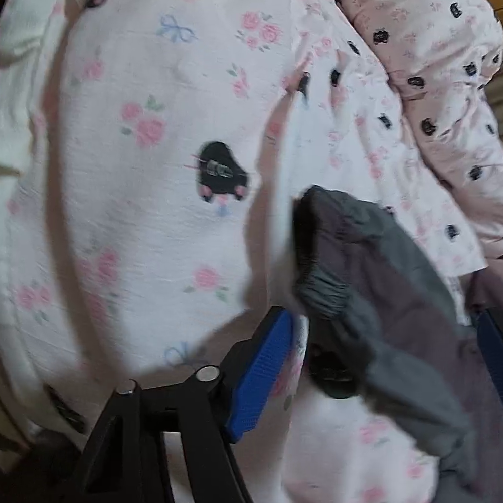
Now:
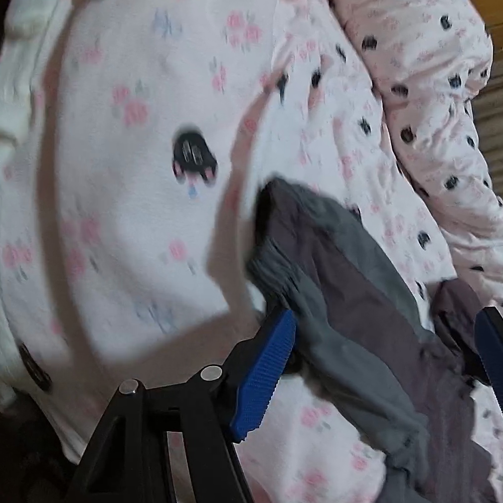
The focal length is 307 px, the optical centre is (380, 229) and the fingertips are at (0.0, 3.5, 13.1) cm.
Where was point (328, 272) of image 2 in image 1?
[376, 284]
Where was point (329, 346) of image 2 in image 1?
[382, 361]
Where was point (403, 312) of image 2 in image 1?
[441, 310]
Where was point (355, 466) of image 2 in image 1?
[410, 475]
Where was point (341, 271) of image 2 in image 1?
[387, 279]
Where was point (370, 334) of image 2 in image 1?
[420, 340]
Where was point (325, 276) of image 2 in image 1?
[373, 288]
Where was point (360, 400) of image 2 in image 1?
[413, 410]
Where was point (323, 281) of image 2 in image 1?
[372, 294]
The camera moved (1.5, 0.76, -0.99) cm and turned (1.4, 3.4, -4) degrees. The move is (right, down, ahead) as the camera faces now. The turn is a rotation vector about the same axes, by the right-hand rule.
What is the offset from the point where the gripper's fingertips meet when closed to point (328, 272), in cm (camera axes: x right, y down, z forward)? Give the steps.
Same point in image 1: (376, 284)
Lens distortion: small
With the camera's turn undone = (376, 284) rotated by (-1.4, -3.4, 4) degrees = (354, 291)
Disparity in x = 354 - 328 = 26 px
Pixels from centre = 354 - 380 = -26 px
Depth = (focal length * move right - pixels from centre * move ahead) / disparity = (307 * 1.5 - (-26) * (-0.99)) / 26 = (460.5 - 25.74) / 26 = 434.76 / 26 = 16.7 cm
Right of the camera = (x - centre x) * depth / focal length = (328 - 380) * 16.7 / 307 = -2.8 cm
Down from the camera = (y - centre y) * depth / focal length = (272 - 229) * 16.7 / 307 = 2.3 cm
From the fingertips = (right, down, depth) - fingertips = (-2.8, 2.3, 16.7) - (0.0, 3.5, 13.1) = (-2.8, -1.2, 3.6) cm
Between the fingers? no
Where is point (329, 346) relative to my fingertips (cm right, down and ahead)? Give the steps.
Same point in image 1: (382, 361)
Lens distortion: too large to triangulate
Estimated depth ~ 14.9 cm
Right of the camera ~ -2.7 cm
Down from the camera ~ 6.0 cm
From the fingertips = (right, down, depth) - fingertips = (-2.7, 6.0, 14.9) - (0.0, 3.5, 13.1) = (-2.7, 2.5, 1.8) cm
Between the fingers? no
